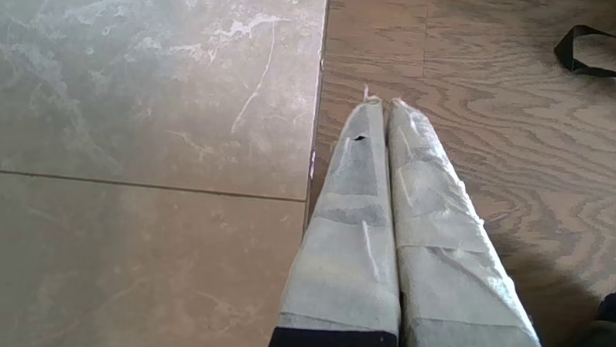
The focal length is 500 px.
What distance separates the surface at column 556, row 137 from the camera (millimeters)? 601
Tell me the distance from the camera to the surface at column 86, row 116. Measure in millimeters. 636
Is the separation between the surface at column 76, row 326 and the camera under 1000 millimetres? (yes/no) Yes
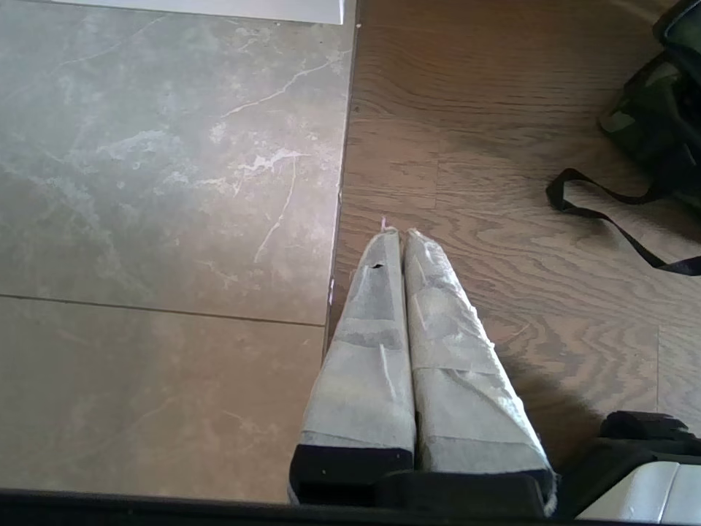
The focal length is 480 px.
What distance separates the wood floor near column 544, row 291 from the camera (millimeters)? 614
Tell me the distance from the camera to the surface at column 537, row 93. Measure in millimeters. 652
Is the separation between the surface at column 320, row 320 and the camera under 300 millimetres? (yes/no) No
